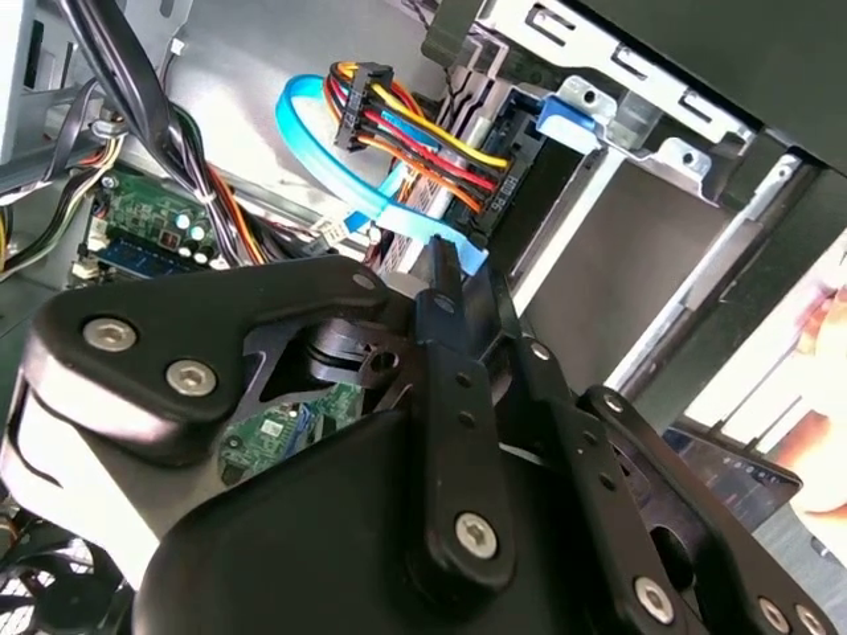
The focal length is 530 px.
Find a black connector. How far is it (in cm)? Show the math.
Location: (368, 73)
Edge pixels: (352, 151), (377, 64)
Apparent size = √((377 − 352)² + (151 − 64)²) = 91 px
Actual size ≈ 2.6 cm
Distance = focal length × actual size ÷ apparent size = 530 × 2.6 ÷ 91 = 15.1 cm
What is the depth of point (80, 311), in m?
0.071
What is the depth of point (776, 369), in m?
0.385
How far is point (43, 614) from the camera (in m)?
0.291
